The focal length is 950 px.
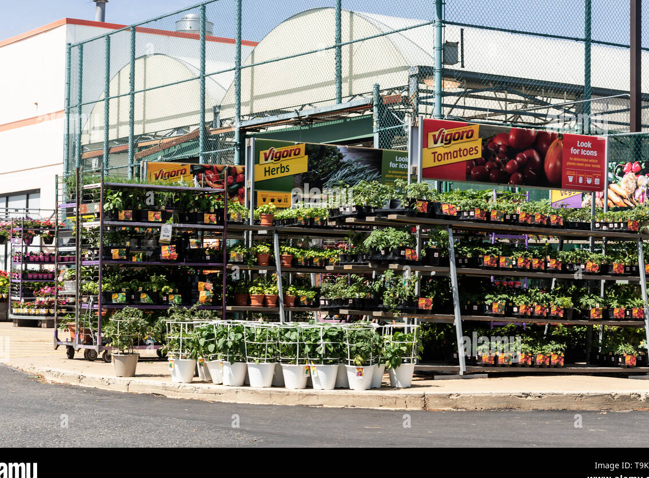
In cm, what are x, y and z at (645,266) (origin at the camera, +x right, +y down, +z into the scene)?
(516, 45, 1532)

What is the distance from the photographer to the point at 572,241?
16436 mm

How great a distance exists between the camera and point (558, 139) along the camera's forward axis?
1497cm

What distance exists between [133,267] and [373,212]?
4941 millimetres

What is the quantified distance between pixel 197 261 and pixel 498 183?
16.9 feet

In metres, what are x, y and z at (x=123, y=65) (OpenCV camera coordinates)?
(-7.68, -6.59, 36.17)

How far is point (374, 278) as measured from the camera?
14.7 m

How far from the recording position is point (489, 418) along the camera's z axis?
34.7 feet

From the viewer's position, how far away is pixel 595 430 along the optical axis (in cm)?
983

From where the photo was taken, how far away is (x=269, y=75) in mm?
26885

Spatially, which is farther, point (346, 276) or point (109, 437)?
point (346, 276)

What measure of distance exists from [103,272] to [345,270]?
4338 mm

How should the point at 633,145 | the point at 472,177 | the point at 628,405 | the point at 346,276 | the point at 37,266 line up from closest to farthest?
the point at 628,405 → the point at 472,177 → the point at 346,276 → the point at 633,145 → the point at 37,266

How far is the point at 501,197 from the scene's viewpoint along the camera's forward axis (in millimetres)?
16125

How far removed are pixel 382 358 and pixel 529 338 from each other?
10.8ft

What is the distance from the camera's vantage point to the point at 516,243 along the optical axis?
673 inches

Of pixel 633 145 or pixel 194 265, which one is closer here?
pixel 194 265

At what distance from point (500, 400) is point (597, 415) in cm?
113

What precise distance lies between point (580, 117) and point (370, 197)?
10541 mm

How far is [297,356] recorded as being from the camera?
11.7m

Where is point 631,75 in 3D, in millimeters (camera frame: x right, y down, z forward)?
(6442, -3437, 19939)
